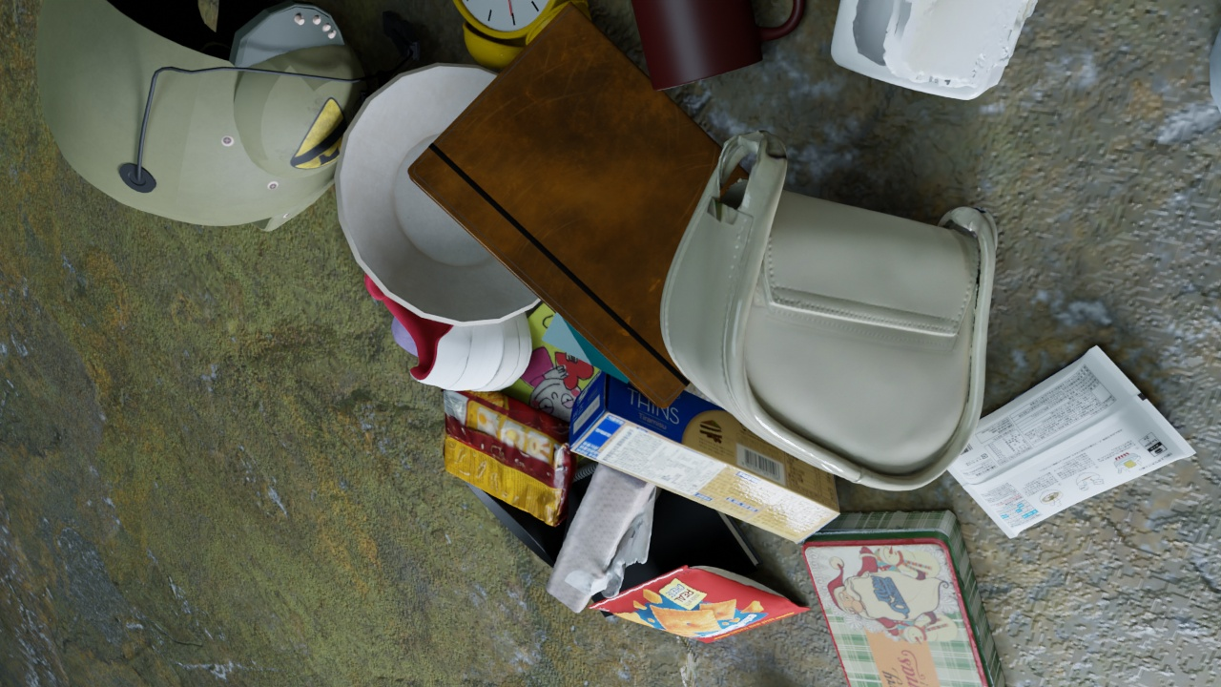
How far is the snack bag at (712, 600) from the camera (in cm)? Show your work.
Edge pixels: (590, 607), (807, 609)
True size ≈ 18.9 cm
Size in the image = √((807 - 590)² + (609 - 607)²) = 217 px
Focal length ≈ 880 px
Distance from the camera = focal length × true size / size in the image = 880 × 18.9 / 217 = 76.6 cm
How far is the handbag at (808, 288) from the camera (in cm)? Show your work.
Edge pixels: (667, 272), (985, 387)
True size ≈ 20.9 cm
Size in the image = √((985 - 667)² + (387 - 272)²) = 338 px
Distance from the camera = focal length × true size / size in the image = 880 × 20.9 / 338 = 54.4 cm
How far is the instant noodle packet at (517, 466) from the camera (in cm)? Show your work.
Edge pixels: (444, 412), (575, 471)
True size ≈ 12.0 cm
Size in the image = √((575 - 444)² + (471 - 412)²) = 144 px
Distance from the camera = focal length × true size / size in the image = 880 × 12.0 / 144 = 73.3 cm
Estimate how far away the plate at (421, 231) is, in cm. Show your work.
Edge pixels: (440, 64), (440, 322)
True size ≈ 19.0 cm
Size in the image = 322 - 64 = 258 px
Distance from the camera = focal length × true size / size in the image = 880 × 19.0 / 258 = 64.8 cm
